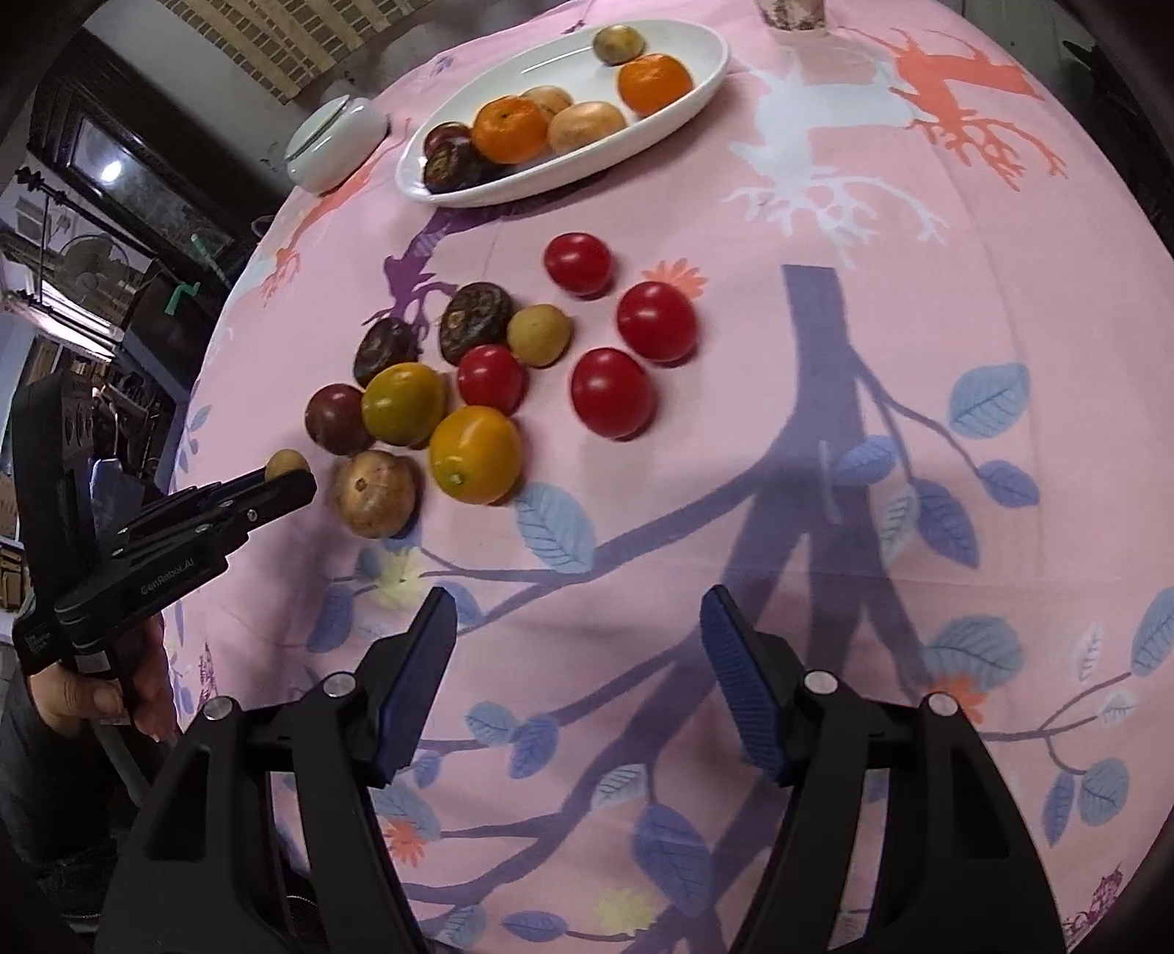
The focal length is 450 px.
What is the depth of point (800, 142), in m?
0.171
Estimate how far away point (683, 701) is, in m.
0.137
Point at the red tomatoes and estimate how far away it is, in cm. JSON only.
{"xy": [611, 390], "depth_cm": 15.2}
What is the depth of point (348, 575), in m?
0.213
